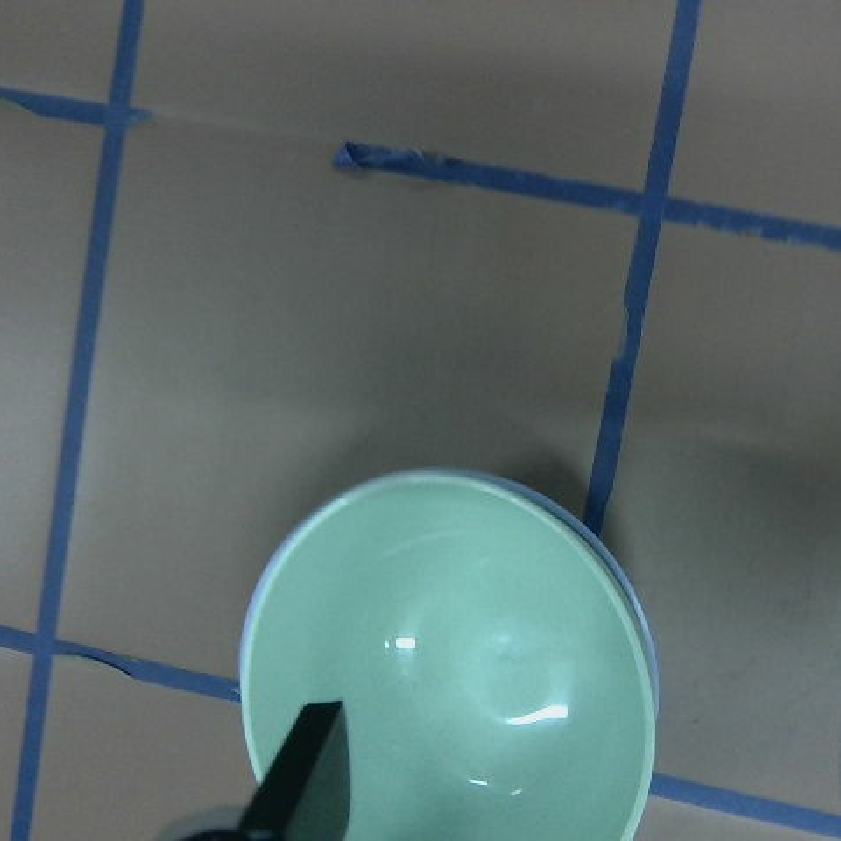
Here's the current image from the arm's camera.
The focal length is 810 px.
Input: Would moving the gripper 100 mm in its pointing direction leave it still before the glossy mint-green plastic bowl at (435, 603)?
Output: yes
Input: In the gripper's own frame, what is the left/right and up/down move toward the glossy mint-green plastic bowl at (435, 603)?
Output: left 52 mm, down 40 mm
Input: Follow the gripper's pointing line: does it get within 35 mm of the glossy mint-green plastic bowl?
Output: no
